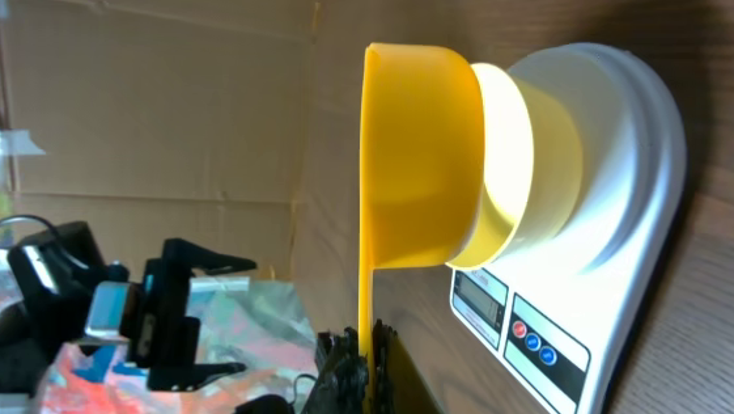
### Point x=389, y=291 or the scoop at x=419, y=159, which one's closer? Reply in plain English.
Checking the scoop at x=419, y=159 against point x=389, y=291, the one with less depth is the scoop at x=419, y=159.

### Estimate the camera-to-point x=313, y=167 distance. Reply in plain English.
The distance between the lens and point x=313, y=167 is 36.0 in.

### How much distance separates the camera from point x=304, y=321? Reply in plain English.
The depth of point x=304, y=321 is 46.6 in.

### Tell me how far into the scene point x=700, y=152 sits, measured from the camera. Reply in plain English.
Looking through the camera, point x=700, y=152 is about 8.3 in away.

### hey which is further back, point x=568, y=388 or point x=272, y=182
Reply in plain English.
Of point x=568, y=388 and point x=272, y=182, the camera is farther from point x=272, y=182.

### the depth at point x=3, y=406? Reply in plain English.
In camera coordinates, point x=3, y=406 has a depth of 15.2 in.

